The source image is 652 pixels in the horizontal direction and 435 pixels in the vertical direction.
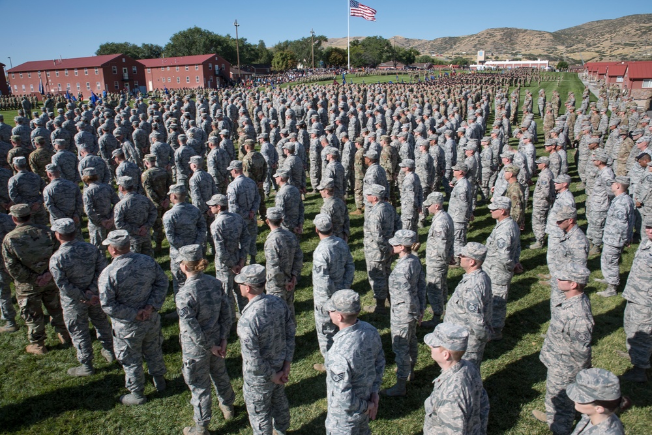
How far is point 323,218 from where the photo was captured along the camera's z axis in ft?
18.1

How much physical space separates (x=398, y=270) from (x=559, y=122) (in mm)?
14049

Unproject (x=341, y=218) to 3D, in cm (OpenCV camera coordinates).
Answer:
(32, 3, 813)

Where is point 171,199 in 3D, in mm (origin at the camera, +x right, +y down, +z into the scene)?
(-2701, -320, 7070)

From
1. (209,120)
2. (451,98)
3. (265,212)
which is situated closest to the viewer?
(265,212)

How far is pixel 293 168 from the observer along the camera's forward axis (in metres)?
10.5

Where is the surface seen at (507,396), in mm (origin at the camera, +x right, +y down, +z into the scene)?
(2425, 2386, 5391)

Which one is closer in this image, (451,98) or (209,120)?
(209,120)

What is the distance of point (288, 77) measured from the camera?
6944 cm

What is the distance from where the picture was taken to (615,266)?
7.61 m

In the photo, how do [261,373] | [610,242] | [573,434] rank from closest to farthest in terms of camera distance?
[573,434], [261,373], [610,242]

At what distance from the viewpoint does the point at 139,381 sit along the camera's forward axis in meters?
5.36

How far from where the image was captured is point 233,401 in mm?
5184

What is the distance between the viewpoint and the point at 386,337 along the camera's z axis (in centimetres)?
665

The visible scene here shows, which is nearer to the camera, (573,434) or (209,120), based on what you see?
(573,434)

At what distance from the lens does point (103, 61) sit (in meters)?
58.0

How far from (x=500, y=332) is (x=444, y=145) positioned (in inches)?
335

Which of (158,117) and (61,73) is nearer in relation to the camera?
(158,117)

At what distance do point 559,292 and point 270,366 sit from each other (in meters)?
4.69

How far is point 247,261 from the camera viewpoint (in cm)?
949

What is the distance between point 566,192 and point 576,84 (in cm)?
5712

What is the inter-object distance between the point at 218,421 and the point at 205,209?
5569 mm

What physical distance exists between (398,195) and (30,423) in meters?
11.2
